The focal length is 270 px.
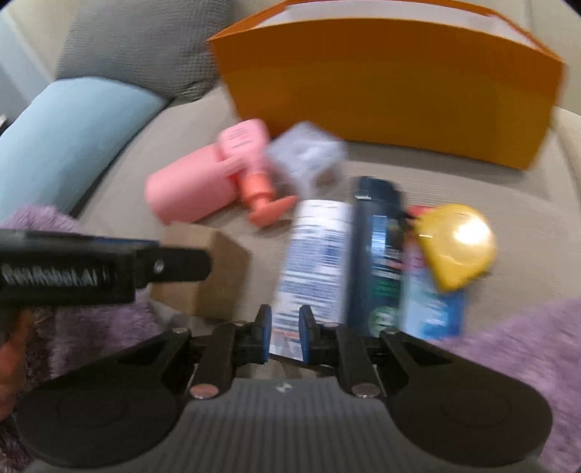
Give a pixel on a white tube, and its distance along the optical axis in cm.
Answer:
[313,252], 17.1 cm

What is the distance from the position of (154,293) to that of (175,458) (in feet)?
0.47

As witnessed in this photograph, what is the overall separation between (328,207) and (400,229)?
4.9 cm

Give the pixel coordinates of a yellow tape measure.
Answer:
(456, 245)

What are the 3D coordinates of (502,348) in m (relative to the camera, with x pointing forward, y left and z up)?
(0.120, -0.128, -0.065)

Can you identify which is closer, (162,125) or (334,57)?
(334,57)

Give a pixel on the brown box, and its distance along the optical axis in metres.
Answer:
(227, 277), 0.177 metres

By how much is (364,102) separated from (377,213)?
9.7cm

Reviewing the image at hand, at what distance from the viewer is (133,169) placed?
33.1cm

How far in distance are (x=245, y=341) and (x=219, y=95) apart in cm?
38.6

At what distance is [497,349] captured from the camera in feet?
0.39

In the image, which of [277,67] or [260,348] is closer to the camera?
[260,348]

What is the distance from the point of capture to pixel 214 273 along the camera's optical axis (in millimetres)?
163

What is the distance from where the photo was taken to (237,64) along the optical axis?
19.9 cm

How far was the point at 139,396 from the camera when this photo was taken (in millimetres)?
48

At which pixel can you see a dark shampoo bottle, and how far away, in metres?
[379,248], 0.151 metres

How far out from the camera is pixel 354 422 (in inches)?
1.72

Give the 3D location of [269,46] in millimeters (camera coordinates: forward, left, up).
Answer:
(176, 16, 146)

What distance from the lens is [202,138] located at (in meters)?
0.31

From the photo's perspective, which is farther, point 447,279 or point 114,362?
point 447,279

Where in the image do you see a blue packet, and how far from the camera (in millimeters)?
(434, 311), 138 millimeters

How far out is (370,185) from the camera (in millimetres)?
169
